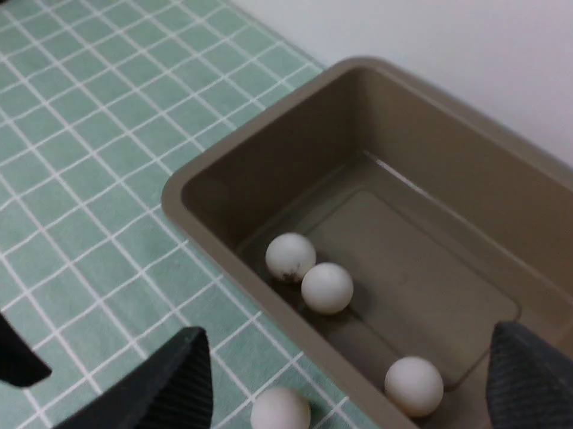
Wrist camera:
Q: The surface at 434,148 nearer to the lens than the surface at 115,154? Return a boolean.
A: true
Q: The surface at 111,84 nearer to the lens than the surface at 507,193? Return a boolean.
A: false
Q: i need the depth for the surface at 538,230
A: Looking through the camera, the surface at 538,230 is about 16.1 in away.
Q: distance between the surface at 315,305 and the surface at 111,84?
A: A straight line from the surface at 315,305 to the surface at 111,84 would be 13.6 in long.
Q: How far into the scene is the surface at 305,308, counting from the camera?
A: The distance between the camera and the surface at 305,308 comes out to 16.7 in.
Q: Checking: how far is the surface at 315,305 from my camera right now?
A: The depth at the surface at 315,305 is 15.8 in.
